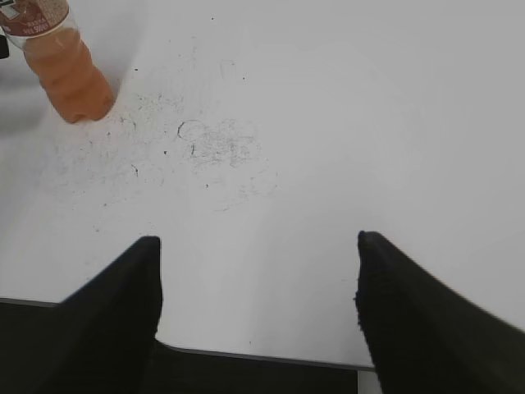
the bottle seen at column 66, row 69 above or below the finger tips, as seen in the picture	Above.
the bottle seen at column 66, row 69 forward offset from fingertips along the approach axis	29.0 cm.
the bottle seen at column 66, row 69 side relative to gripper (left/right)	Left.
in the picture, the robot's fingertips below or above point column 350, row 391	Above.
